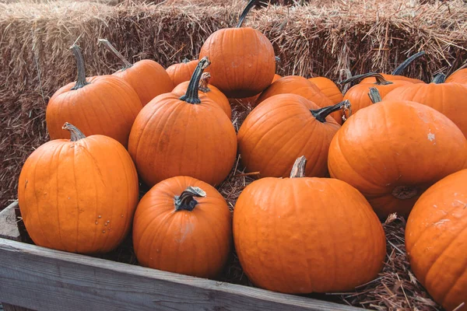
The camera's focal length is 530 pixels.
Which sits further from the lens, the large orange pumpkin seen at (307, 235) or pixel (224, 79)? pixel (224, 79)
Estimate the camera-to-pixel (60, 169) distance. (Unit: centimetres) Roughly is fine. 110
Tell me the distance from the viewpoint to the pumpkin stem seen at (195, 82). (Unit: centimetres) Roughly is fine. 128
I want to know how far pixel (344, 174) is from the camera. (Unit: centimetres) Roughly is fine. 115
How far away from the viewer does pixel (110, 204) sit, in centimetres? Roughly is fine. 112
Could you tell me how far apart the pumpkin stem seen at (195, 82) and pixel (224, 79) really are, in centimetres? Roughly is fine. 32
